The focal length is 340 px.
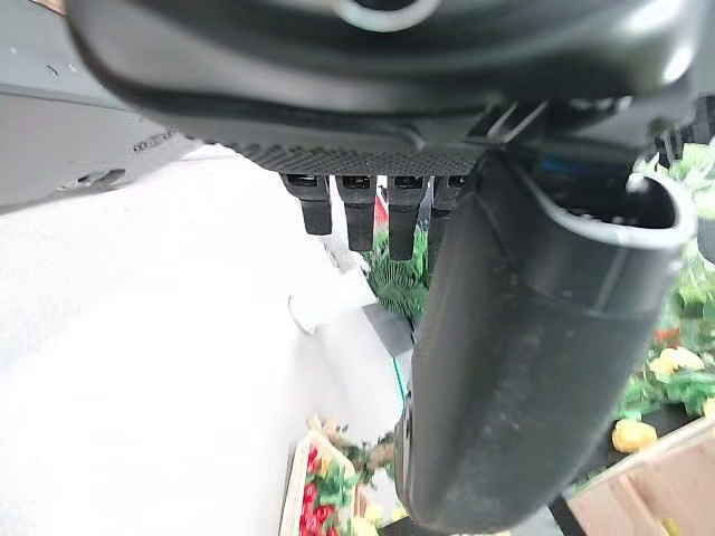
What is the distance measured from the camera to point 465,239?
2.49 inches

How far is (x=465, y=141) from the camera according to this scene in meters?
0.06

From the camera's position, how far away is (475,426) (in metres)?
0.07

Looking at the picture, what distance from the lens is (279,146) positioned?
65 millimetres

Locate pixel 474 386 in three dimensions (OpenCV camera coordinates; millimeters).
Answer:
(20, 21, 67)

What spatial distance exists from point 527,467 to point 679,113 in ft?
0.23

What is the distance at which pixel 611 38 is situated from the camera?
0.04 metres

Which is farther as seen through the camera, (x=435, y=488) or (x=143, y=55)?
(x=435, y=488)

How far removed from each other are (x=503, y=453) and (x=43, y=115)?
21.84 inches

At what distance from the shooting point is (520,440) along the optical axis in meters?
0.07

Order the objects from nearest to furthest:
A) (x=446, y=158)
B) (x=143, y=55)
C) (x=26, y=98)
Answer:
(x=143, y=55), (x=446, y=158), (x=26, y=98)

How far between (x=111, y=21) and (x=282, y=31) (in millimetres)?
23

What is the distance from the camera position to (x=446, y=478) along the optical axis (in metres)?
0.08

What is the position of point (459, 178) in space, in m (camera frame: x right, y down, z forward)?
(0.026, -0.032, 0.105)

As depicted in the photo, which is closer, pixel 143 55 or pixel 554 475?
pixel 143 55

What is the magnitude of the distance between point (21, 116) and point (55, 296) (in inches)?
20.10

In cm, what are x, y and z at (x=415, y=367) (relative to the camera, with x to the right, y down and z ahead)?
(1.0, 2.3, 8.7)

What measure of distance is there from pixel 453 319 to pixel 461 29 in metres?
0.05

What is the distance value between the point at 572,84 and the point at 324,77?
0.03 m

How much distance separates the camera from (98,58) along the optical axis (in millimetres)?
46

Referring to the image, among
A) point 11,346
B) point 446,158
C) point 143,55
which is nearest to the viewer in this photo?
point 143,55

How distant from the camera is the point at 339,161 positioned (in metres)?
0.07

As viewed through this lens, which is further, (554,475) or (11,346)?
(11,346)
